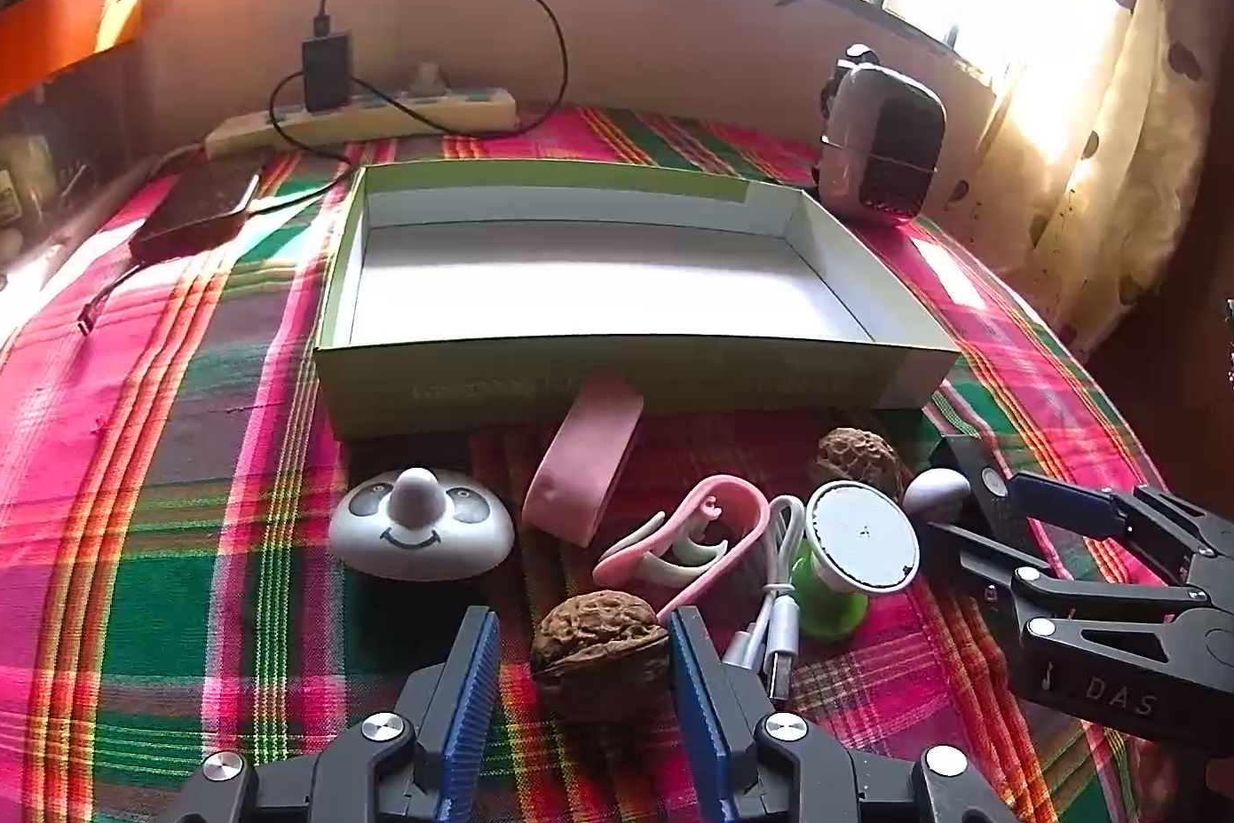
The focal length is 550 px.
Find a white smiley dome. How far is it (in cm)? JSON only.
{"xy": [420, 525], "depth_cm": 11.9}
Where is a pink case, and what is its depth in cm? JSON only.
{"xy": [584, 471], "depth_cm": 13.5}
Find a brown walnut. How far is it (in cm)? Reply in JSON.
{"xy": [602, 653], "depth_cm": 10.7}
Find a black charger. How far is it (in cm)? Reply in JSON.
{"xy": [328, 71], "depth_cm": 31.0}
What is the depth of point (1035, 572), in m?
0.11
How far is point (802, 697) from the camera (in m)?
0.13
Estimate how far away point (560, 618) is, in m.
0.11
